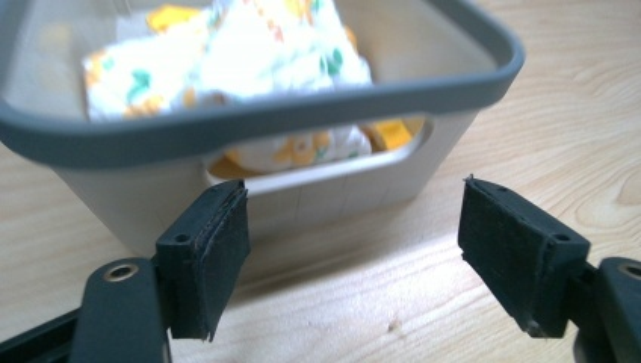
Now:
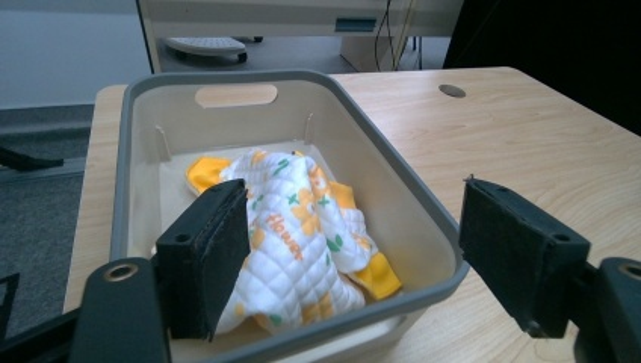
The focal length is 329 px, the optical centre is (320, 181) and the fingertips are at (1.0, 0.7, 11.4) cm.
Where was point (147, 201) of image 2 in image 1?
[97, 50]
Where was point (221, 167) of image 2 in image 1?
[191, 13]
